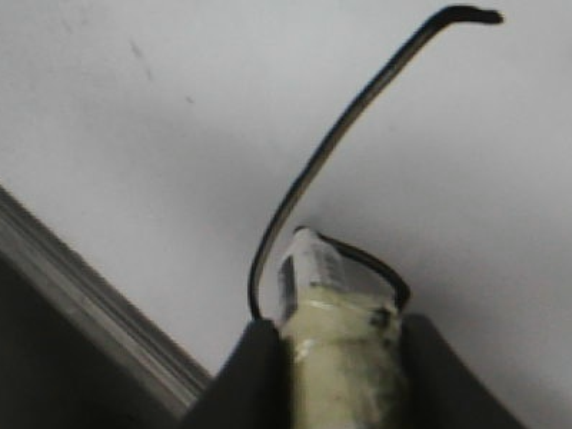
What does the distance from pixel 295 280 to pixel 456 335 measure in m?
0.07

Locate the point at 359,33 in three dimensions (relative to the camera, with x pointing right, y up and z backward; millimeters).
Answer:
(17, 41, -155)

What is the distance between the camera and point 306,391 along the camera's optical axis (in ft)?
0.30

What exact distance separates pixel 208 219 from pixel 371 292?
50 mm

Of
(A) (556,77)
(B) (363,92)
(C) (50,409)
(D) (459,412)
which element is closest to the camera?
(D) (459,412)

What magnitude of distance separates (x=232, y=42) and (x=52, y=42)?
2.43 inches

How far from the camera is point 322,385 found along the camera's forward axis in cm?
8.9

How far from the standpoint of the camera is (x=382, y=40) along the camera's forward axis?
0.502 feet

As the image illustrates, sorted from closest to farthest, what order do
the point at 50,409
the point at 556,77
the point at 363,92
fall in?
the point at 556,77 → the point at 363,92 → the point at 50,409

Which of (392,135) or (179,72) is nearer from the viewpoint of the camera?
(392,135)

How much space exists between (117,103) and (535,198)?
0.12 m

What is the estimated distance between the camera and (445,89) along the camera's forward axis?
0.15 metres

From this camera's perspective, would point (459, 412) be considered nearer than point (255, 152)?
Yes

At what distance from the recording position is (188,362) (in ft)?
0.69

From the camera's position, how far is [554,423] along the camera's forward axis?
158 mm

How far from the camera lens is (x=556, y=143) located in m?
0.14

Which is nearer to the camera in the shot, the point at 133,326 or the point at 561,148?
the point at 561,148

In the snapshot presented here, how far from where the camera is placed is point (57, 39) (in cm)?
20.3

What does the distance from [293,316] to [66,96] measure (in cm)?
13.2

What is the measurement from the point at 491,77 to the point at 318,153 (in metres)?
0.05

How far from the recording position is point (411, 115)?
15.4cm

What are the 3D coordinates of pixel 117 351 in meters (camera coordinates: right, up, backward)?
(-0.050, -0.041, -0.219)

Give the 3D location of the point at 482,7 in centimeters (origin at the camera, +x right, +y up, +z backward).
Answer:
(4.0, 4.3, -14.0)
